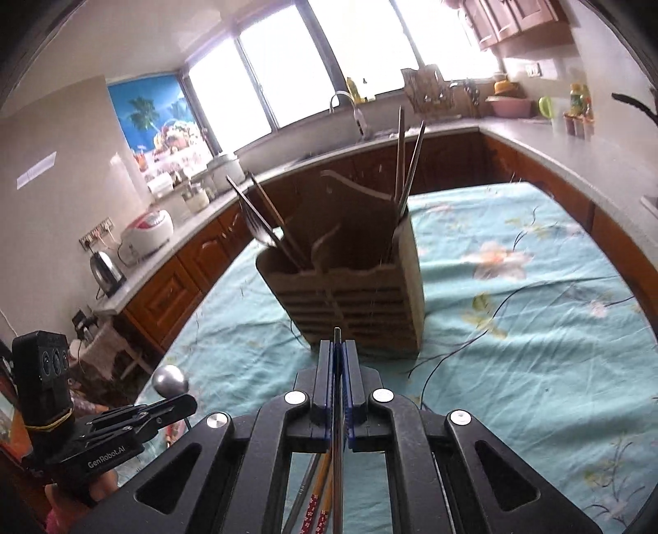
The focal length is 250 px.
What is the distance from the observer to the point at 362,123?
1.365 m

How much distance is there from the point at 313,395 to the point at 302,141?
1.900 meters

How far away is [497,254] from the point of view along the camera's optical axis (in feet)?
0.969

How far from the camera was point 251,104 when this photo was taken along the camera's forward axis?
62.36 inches

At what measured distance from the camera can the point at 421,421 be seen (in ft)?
0.209

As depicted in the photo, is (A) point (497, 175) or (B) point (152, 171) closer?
(A) point (497, 175)

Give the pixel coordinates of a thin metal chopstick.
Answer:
(337, 411)

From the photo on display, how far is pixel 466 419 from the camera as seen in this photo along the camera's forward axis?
0.062 metres

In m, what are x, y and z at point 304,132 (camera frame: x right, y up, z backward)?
(-0.212, 1.077, -1.600)

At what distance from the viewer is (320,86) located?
1413mm

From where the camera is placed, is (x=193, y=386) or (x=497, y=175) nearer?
(x=193, y=386)

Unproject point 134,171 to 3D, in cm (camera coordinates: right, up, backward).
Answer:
(-130.2, 71.7, -115.1)

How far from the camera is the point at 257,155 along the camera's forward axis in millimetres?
1788

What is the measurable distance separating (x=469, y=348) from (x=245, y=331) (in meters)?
0.301

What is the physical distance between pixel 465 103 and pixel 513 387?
1.587 metres

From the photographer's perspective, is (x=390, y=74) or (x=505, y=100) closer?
(x=505, y=100)

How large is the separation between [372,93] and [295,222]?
1.646 meters

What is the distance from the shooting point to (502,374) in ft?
0.588
